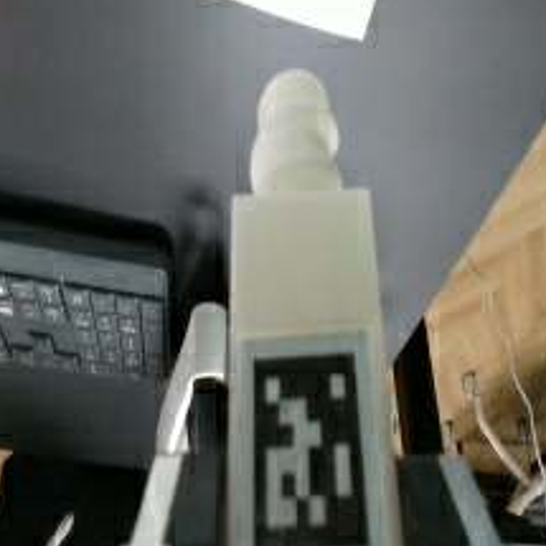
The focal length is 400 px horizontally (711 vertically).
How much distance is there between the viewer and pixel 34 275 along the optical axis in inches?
12.29

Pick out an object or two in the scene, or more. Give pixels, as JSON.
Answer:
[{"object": "held leg", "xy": [303, 318]}]

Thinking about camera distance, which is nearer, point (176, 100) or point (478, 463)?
point (176, 100)

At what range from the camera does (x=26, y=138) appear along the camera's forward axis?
0.268 meters

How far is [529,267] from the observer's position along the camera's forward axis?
5.738ft

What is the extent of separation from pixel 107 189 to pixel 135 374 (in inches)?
5.42

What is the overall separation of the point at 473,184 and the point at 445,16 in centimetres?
9.4

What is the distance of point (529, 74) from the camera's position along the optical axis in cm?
24.3

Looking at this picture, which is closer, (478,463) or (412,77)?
(412,77)

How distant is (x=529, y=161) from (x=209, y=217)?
150.8 centimetres

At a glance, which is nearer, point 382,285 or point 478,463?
point 382,285

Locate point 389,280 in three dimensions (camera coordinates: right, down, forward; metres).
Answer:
(0.103, 0.004, 0.351)

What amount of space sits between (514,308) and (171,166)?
203.7 centimetres

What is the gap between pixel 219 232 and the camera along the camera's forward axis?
1.039 feet

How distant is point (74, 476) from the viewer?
2.130 ft

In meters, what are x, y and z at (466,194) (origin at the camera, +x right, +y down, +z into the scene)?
(0.143, -0.033, 0.296)

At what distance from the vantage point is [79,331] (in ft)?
1.161

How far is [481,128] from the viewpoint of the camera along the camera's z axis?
26.4 centimetres
